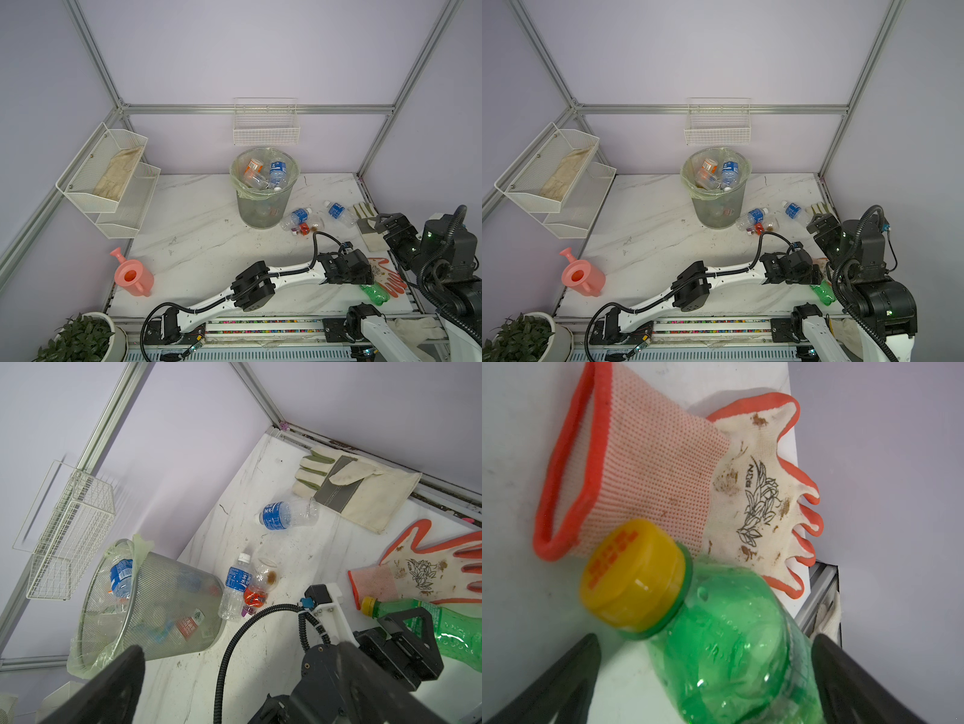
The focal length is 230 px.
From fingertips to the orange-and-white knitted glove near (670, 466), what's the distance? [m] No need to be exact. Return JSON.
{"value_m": 0.07}
